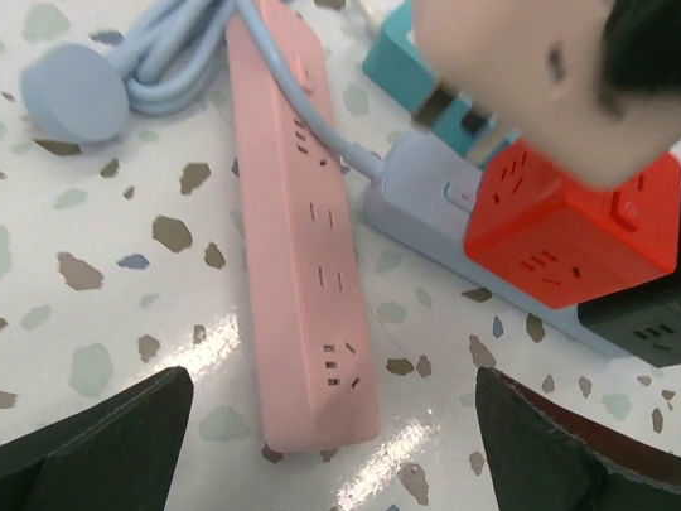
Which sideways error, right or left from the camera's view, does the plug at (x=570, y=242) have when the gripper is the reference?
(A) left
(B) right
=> B
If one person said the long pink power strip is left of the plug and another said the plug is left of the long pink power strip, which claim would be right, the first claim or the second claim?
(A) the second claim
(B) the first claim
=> B
